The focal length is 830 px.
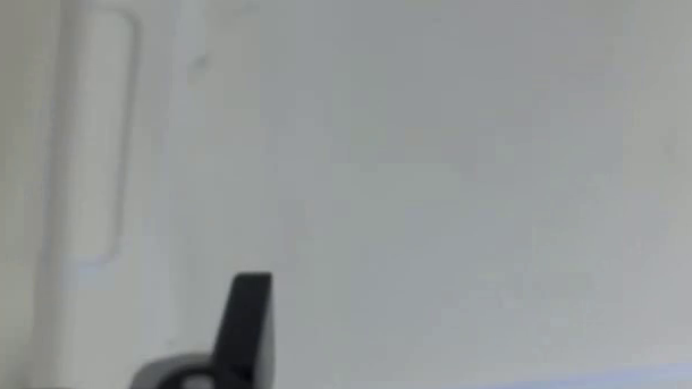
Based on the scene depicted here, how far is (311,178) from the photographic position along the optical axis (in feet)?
1.130

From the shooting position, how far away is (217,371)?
119 mm

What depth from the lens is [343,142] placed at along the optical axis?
34.8 centimetres

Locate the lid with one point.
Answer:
(514, 106)

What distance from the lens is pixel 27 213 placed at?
0.307m

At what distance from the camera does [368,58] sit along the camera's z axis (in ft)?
1.134

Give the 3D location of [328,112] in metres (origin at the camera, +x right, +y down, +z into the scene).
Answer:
(-0.007, -0.033, 0.341)

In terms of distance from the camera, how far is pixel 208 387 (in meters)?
0.114

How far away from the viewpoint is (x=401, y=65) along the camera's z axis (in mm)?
355

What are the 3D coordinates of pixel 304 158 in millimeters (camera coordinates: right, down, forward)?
(-17, -15, 340)

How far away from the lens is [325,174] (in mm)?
347
